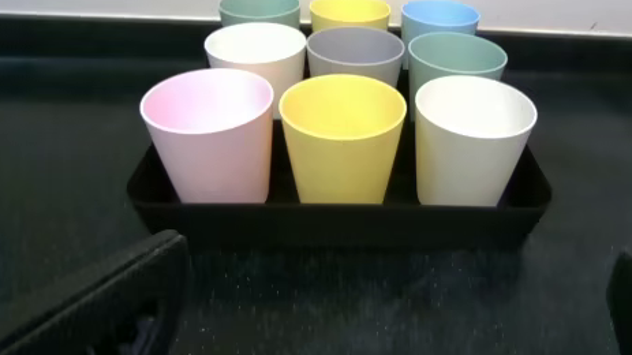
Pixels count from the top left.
Which direction, right or left, gets the cream cup @ x=475, y=146 over to the pink cup @ x=209, y=144?
[A] right
[B] left
B
Given a maximum jaw aperture of 6.2 inches, is the cream cup @ x=475, y=146 too wide to be grasped between the jaws?
[A] No
[B] Yes
A
Direction check: does moving the cream cup @ x=475, y=146 to the yellow cup @ x=343, y=144 mean going left or right in the image?
[A] right
[B] left
B
In the photo, does the shallow black tray @ x=339, y=223 lie right or left of the cream cup @ x=475, y=146?
[A] left
[B] right
A
When the shallow black tray @ x=339, y=223 is moved to the cream cup @ x=475, y=146, is the motion up or down in the image?
[A] up
[B] down
A
